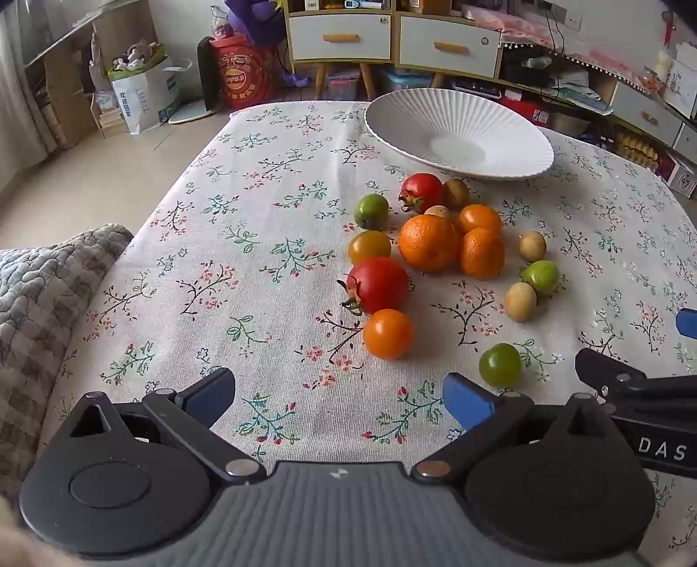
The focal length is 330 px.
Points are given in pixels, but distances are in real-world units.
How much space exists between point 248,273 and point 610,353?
0.970ft

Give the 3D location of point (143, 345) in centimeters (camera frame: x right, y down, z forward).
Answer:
(-14.7, 3.5, 21.2)

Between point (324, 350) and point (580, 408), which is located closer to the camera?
point (580, 408)

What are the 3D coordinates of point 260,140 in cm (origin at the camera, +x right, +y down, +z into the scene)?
(-9.8, -19.8, 36.5)

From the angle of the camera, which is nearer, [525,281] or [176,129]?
[525,281]

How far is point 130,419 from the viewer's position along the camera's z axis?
75 mm

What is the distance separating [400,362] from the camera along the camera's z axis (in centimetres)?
19.9

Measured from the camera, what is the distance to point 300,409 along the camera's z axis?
0.184 m

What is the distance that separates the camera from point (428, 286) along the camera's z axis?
0.231m

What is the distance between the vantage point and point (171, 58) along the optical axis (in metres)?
1.117

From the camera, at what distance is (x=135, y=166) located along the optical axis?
3.375 ft

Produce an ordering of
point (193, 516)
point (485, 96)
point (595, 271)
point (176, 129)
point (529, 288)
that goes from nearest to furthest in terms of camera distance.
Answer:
point (193, 516) → point (529, 288) → point (595, 271) → point (485, 96) → point (176, 129)

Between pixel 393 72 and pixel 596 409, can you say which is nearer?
pixel 596 409

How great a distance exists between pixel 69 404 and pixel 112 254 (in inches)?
6.18

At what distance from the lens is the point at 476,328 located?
209 mm

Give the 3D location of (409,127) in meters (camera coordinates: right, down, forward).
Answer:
(0.081, -0.197, 0.330)

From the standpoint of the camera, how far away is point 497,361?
174 mm

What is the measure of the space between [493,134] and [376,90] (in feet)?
3.340

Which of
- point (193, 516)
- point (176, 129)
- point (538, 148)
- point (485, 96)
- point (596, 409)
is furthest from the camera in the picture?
point (176, 129)

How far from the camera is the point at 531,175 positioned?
0.782ft

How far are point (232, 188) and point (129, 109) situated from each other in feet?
4.562

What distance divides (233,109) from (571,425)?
4.933 feet

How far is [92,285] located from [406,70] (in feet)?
4.109
